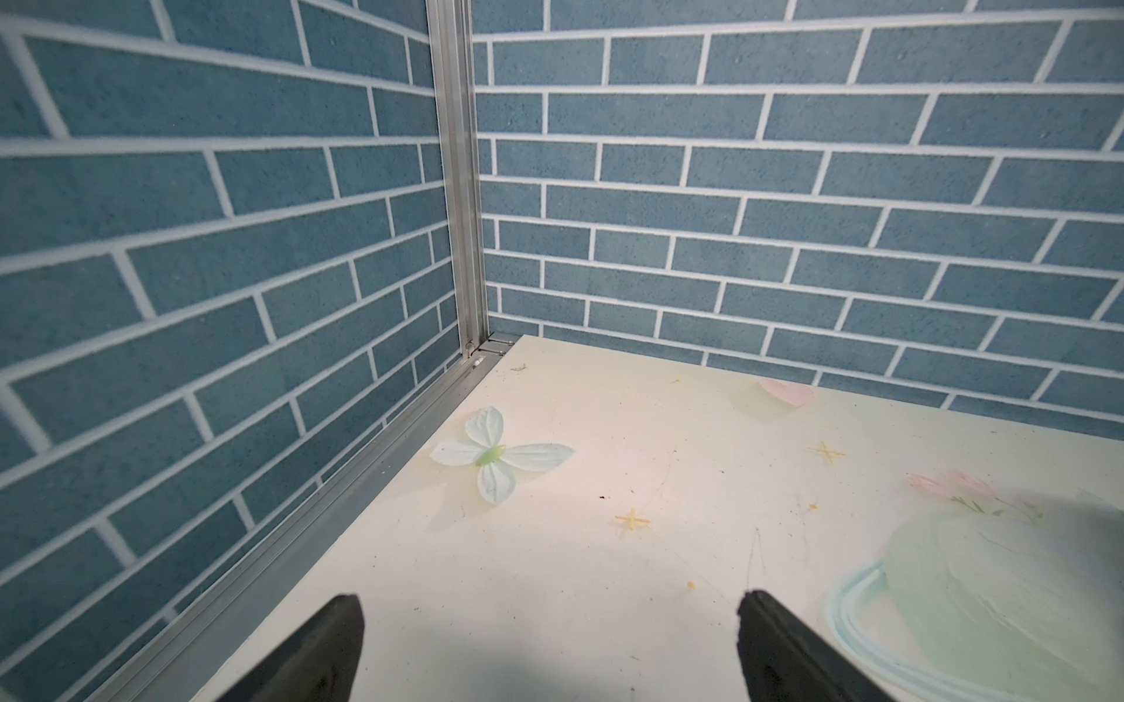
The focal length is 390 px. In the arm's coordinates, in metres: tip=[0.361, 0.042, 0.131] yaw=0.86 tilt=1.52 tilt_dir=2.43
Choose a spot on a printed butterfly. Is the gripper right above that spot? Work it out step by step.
Printed butterfly: pixel (501, 456)
Going straight down, the gripper lands: below the image
Gap right in the image ≈ -0.034 m
Gap up in the image ≈ 0.193 m
Image right, in the arm's axes = (cos(yaw), sin(yaw)) = (cos(0.86), sin(0.86)) = (0.652, 0.758)
Image up, in the arm's axes = (-sin(yaw), cos(yaw)) = (-0.758, 0.652)
Move = gap right * image right + gap up * image up = -0.034 * (0.652, 0.758) + 0.193 * (-0.758, 0.652) = (-0.168, 0.100) m
New position = tip + move = (0.361, 0.042) + (-0.168, 0.100) = (0.193, 0.142) m
Distance to move = sqrt((-0.168)^2 + 0.100^2) = 0.196 m
Lined up (within 0.02 m)? 0.196 >= 0.02, so no
